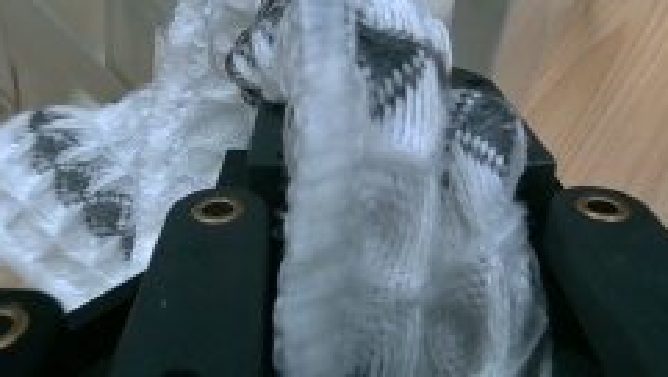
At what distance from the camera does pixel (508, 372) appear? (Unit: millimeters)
71 millimeters or so.

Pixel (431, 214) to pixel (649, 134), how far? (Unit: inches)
Looks like 6.6 inches.

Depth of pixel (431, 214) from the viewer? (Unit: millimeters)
I'd say 72 millimeters.

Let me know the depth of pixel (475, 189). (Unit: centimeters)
Roughly 7.8 centimeters.

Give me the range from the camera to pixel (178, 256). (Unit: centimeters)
Close to 6.7 centimeters.

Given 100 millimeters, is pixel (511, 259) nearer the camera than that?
Yes.

